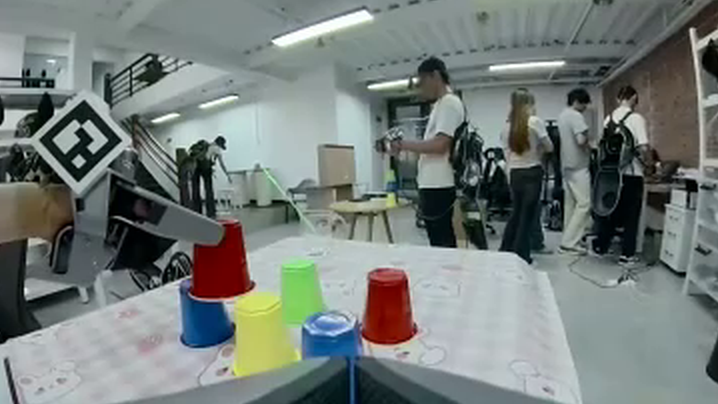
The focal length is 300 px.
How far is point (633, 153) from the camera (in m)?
2.184
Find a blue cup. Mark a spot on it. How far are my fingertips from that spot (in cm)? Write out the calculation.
Where the fingertips would meet: pixel (334, 351), depth ≈ 10.7 cm
Blue cup: pixel (331, 333), depth ≈ 23.4 cm
Ahead = object depth − fingertip depth = 23.4 − 10.7 = 12.7 cm
Right of the fingertips ≈ -1.1 cm
Down from the fingertips ≈ 4.7 cm
Total distance = √(ahead² + right² + down²) = √(12.7² + (-1.1)² + 4.7²) = 13.6 cm
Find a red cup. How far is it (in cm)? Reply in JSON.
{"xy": [219, 277], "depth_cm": 29.8}
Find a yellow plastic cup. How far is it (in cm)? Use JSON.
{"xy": [263, 347], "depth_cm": 26.8}
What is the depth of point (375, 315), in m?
0.342
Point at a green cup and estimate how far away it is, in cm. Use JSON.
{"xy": [299, 277], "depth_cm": 39.2}
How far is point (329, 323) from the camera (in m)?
0.250
